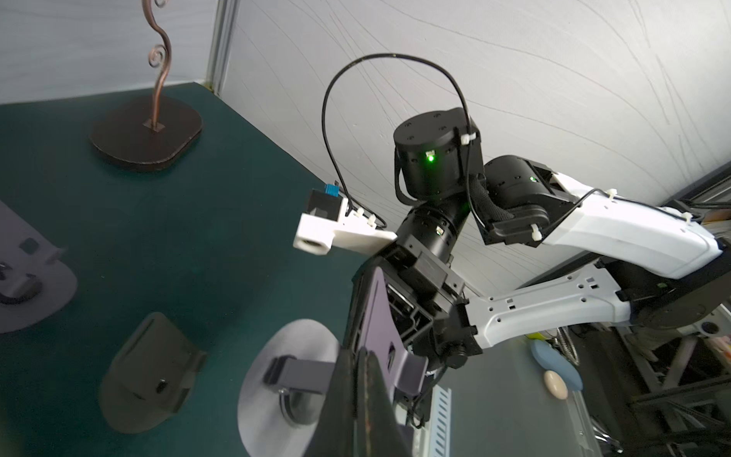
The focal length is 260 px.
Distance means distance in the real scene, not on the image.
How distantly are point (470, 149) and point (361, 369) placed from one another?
0.18 m

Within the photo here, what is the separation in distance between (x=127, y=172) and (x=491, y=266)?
0.83 m

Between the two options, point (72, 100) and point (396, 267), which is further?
point (72, 100)

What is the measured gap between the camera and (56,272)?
303 millimetres

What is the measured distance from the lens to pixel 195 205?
1.485 ft

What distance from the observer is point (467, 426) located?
488 mm

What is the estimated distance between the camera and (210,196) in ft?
1.57

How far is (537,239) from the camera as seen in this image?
0.785 feet

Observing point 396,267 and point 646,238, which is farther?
point 646,238

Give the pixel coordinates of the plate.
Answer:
(376, 318)

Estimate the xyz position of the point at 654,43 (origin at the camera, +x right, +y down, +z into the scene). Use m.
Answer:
(0.473, -0.284, 0.427)

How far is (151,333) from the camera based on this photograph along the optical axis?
0.807 feet

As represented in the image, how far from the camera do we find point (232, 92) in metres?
0.71

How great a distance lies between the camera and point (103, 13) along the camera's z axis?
41.8 cm

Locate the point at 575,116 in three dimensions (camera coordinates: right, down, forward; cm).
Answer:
(40.6, -20.3, 50.6)

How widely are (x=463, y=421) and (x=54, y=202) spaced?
0.72 m

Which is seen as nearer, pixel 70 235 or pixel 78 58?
pixel 70 235

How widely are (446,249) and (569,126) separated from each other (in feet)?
1.58
